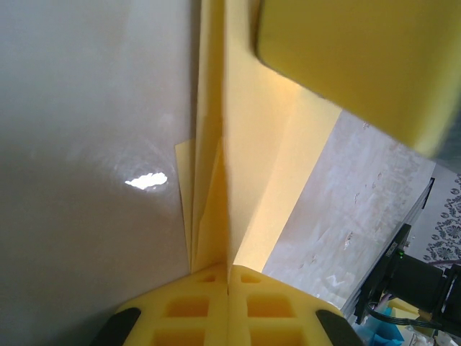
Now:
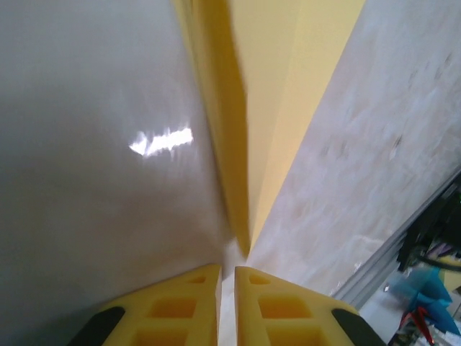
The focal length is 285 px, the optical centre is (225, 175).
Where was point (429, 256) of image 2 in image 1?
[380, 306]
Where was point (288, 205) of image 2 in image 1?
hidden
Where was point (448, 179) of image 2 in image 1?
[389, 240]
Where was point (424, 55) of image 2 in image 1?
[363, 181]
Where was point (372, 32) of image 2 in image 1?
[330, 189]
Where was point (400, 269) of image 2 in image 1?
[357, 322]
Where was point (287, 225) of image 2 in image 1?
hidden
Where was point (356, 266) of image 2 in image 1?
hidden
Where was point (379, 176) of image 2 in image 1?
[337, 262]
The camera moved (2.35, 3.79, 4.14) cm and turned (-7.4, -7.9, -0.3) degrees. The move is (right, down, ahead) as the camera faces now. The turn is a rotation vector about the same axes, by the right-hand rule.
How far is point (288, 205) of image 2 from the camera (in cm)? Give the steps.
Match in image 1: hidden, so can't triangulate
Depth by eye: about 10.6 cm
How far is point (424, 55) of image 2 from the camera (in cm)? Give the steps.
Match in image 1: (363, 181)
Lens distortion: small
With the camera's turn undone = (363, 181) rotated by (7.4, 7.9, 0.3) degrees = (416, 144)
Disparity in y = 144 - 55 = 89 px
Pixels from centre = 144 - 175 = -31 px
Depth = (focal length * move down - pixels from centre * move ahead) / disparity = (285 * 3.79 - (-31) * 4.14) / 89 = (1080.15 - (-128.34)) / 89 = 1208.49 / 89 = 13.6 cm
